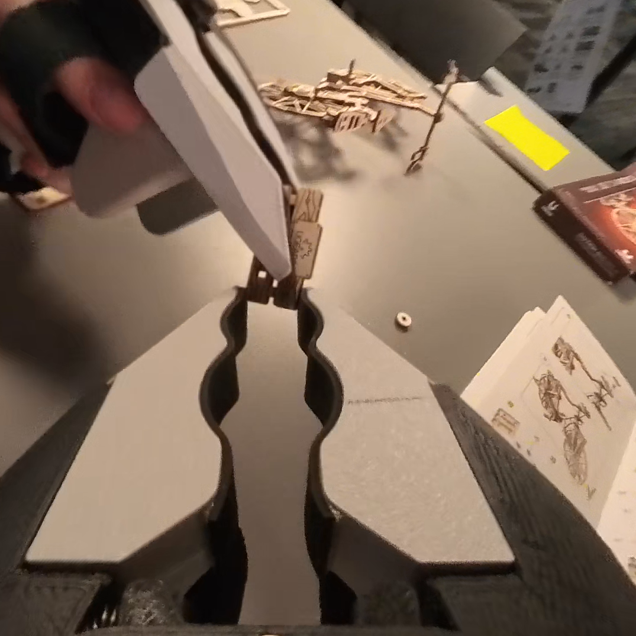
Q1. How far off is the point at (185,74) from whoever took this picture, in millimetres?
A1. That's 120 mm.

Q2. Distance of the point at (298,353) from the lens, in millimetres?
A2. Maybe 234 mm.

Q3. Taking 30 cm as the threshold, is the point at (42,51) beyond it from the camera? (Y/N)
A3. N

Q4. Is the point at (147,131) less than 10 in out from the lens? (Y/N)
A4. Y

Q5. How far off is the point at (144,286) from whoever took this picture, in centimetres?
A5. I'd say 21.9 cm.

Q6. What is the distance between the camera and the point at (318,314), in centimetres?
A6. Around 11.9 cm.

